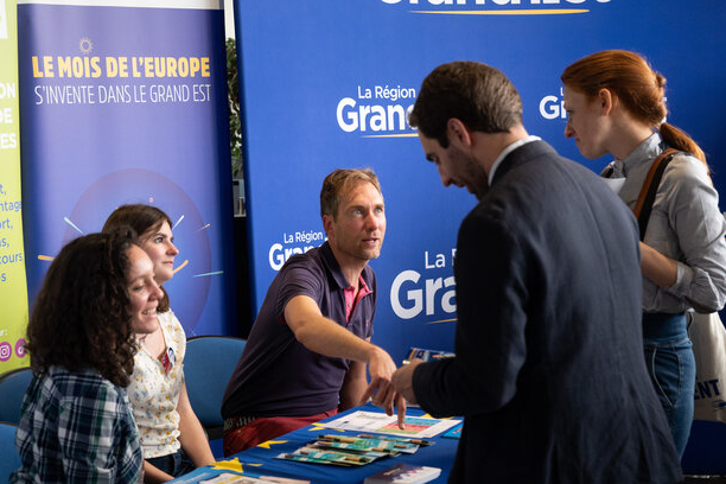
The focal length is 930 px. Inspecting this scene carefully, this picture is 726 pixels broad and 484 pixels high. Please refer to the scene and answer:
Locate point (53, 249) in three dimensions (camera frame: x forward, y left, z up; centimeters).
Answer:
(409, 138, -3)

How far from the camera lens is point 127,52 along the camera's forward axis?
13.9 ft

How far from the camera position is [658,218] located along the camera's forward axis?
2445 mm

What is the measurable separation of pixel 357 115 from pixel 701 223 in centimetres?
209

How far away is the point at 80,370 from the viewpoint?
2.01m

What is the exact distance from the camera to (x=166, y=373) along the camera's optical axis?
278 centimetres

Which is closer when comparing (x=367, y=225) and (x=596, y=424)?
(x=596, y=424)

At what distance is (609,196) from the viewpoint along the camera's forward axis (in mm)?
1733

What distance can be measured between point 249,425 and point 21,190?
1.83 meters

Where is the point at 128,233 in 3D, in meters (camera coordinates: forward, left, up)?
(2.26, 0.58, 0.02)

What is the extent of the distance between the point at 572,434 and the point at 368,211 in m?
1.40

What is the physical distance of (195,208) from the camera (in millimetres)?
4457

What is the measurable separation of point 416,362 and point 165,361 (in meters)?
1.11

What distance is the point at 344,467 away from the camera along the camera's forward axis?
7.07 feet

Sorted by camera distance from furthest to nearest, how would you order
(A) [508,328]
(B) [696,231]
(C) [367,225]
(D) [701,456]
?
(D) [701,456]
(C) [367,225]
(B) [696,231]
(A) [508,328]

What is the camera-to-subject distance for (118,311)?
2.09 metres

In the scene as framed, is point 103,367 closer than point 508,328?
No

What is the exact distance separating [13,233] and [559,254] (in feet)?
9.57

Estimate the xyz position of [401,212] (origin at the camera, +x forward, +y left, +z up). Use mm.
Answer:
(4264, -177, 134)

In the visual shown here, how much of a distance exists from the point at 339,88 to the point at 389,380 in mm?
2195

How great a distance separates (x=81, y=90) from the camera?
4.12 meters

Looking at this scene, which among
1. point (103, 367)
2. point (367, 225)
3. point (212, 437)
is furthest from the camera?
point (212, 437)

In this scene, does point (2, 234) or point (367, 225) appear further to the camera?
point (2, 234)
